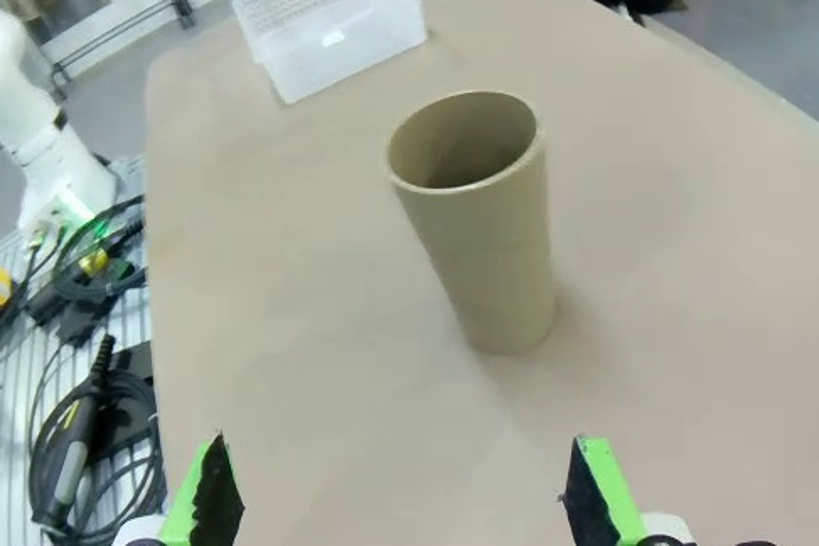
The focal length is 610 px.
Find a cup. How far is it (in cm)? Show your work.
Pixel: (479, 240)
Edges: (424, 245), (547, 203)
Apparent span = sqrt((547 - 424)**2 + (245 - 203)**2) = 130 px
Actual span ~ 7.0 cm
Depth = focal length * actual span / apparent span = 610 * 7.0 / 130 = 32.8 cm
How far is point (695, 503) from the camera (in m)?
0.299
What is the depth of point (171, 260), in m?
0.578
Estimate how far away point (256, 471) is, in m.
0.398
